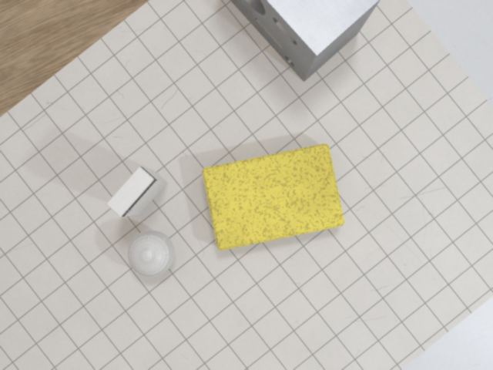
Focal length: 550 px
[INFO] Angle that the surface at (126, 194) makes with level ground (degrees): 0
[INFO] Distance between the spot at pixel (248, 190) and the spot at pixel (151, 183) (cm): 8.8
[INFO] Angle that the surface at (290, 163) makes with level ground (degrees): 0
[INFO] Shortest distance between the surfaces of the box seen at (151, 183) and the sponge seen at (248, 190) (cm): 3.3
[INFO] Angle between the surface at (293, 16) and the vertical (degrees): 90
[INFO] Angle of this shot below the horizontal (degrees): 89
